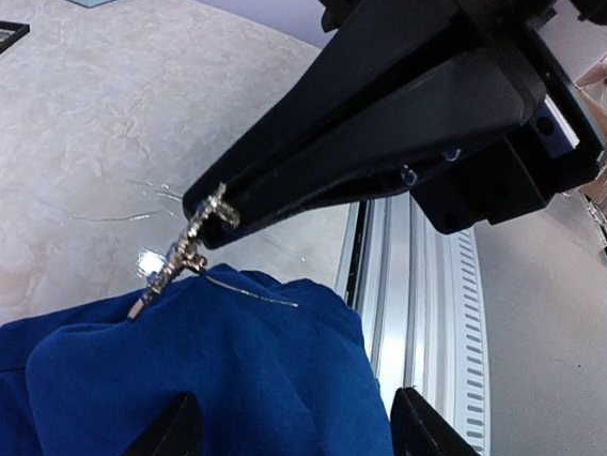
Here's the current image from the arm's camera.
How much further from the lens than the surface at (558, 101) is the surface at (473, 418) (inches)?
6.3 inches.
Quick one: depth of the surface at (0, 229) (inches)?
It's 7.8 inches away.
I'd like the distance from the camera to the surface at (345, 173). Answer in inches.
The depth is 2.9 inches.
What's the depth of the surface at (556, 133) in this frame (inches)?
About 3.4 inches from the camera.
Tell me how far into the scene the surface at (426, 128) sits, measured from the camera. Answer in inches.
2.9 inches from the camera.
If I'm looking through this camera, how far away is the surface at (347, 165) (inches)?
The surface at (347, 165) sits about 2.9 inches away.
